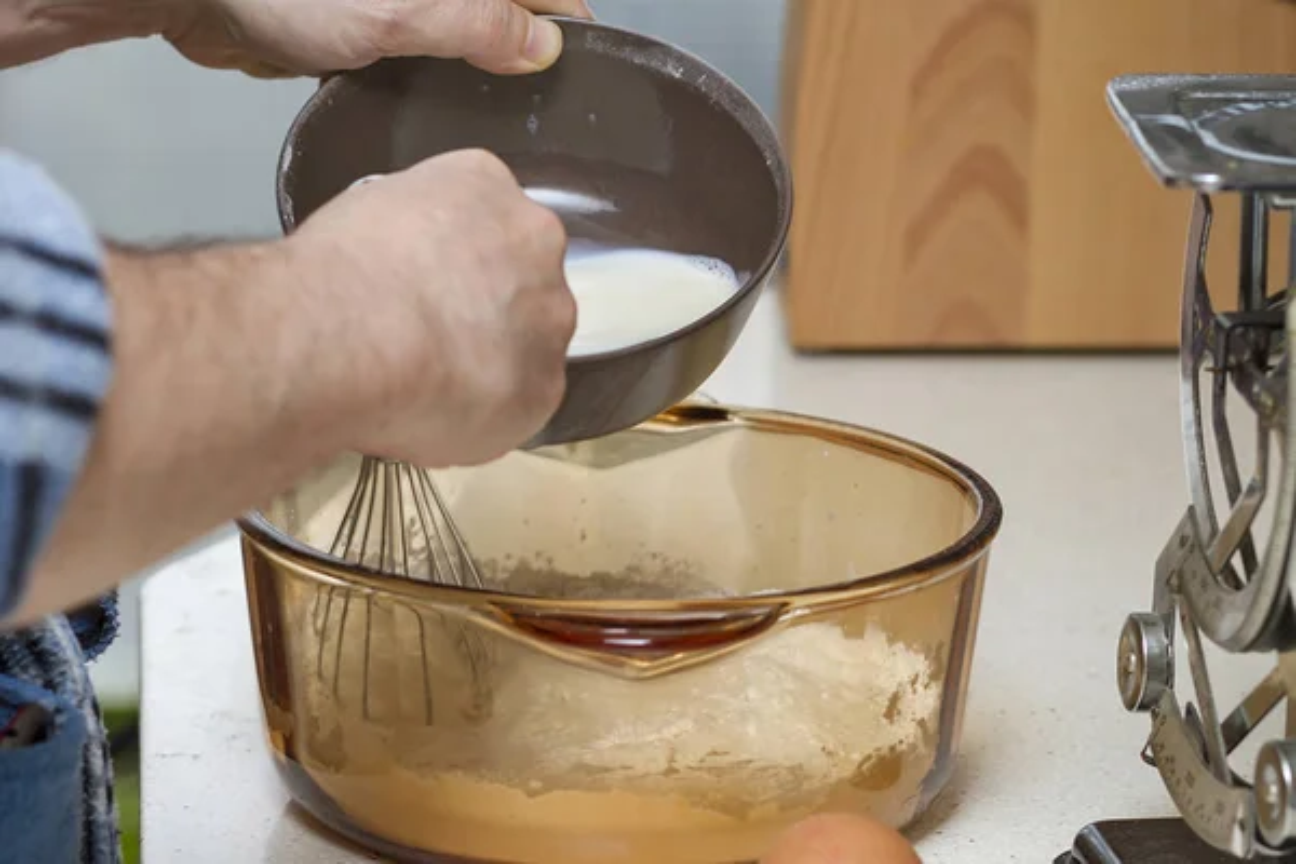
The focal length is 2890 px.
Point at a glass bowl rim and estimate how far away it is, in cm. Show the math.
Pixel: (670, 605)
Edges: (249, 541), (994, 495)
Apparent span = sqrt((994 - 249)^2 + (541 - 495)^2) = 746 px
Actual span ≈ 23.1 cm
Distance = focal length * actual span / apparent span = 2890 * 23.1 / 746 = 89.5 cm
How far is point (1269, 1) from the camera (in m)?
1.37
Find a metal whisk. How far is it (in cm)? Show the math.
Pixel: (407, 551)
Edges: (396, 711), (398, 463)
Apparent span = sqrt((398 - 396)^2 + (711 - 463)^2) = 248 px
Actual span ≈ 8.4 cm
Distance = focal length * actual span / apparent span = 2890 * 8.4 / 248 = 97.9 cm
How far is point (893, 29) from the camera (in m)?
1.38
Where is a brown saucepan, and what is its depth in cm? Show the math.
Pixel: (584, 167)
Edges: (329, 81), (778, 258)
Apparent span = sqrt((778 - 329)^2 + (258 - 81)^2) = 483 px
Actual span ≈ 15.7 cm
Distance = focal length * actual span / apparent span = 2890 * 15.7 / 483 = 93.9 cm
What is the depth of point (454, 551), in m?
1.02
